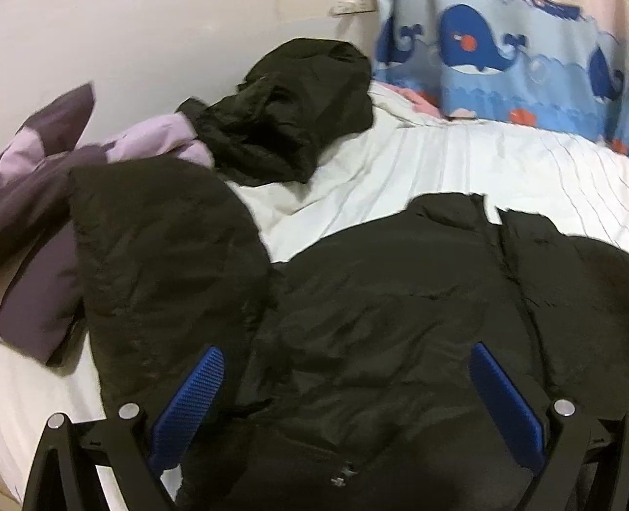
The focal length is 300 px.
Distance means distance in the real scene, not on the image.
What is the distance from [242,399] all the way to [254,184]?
34.0 cm

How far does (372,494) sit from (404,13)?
110.4 cm

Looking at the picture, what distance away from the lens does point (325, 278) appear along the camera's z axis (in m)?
0.272

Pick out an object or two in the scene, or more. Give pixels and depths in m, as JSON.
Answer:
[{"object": "whale-print curtain", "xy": [493, 61], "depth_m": 0.656}, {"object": "large black puffer jacket", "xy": [394, 317], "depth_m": 0.230}]

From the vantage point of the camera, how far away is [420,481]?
0.130m

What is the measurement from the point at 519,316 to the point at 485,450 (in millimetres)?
146

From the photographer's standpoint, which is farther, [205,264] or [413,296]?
[413,296]

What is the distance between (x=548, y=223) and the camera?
0.352 metres

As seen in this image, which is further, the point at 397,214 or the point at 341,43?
the point at 341,43

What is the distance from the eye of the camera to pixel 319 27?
923 millimetres

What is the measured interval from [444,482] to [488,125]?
0.899 meters

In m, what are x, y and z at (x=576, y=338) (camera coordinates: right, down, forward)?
(0.240, 0.078, 0.193)

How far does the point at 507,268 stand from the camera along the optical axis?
0.988 ft

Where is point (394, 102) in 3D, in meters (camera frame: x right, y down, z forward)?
(0.215, -0.432, 0.748)

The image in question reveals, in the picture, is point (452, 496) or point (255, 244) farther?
point (255, 244)

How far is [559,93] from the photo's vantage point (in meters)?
0.609

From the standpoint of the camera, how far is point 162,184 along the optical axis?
0.607 ft

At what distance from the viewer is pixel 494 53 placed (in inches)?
25.19
